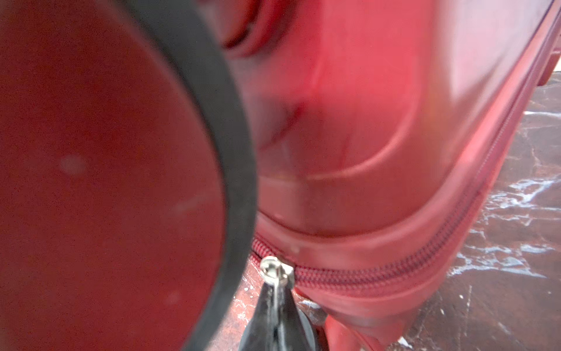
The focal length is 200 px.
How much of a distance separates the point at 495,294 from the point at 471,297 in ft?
0.051

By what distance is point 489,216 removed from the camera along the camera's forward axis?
0.593ft

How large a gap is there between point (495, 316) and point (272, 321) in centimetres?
17.2

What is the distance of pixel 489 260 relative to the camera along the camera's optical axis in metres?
0.159

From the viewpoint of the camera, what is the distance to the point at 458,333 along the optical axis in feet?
0.446

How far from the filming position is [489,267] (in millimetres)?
155

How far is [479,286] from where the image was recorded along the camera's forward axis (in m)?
0.150

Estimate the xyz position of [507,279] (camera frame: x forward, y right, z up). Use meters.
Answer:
(0.147, 0.175, -0.071)

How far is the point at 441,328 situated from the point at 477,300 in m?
0.035

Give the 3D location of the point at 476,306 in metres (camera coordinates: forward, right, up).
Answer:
(0.143, 0.147, -0.087)

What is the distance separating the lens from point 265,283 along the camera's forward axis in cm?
8.9

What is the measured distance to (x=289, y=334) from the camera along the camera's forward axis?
6.3cm

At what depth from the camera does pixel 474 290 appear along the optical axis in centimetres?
14.9

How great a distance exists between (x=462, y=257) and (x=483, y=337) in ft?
0.173

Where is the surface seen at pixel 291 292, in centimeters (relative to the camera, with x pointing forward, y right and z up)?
(8.3, 0.7, -4.5)

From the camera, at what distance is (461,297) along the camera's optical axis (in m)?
0.148
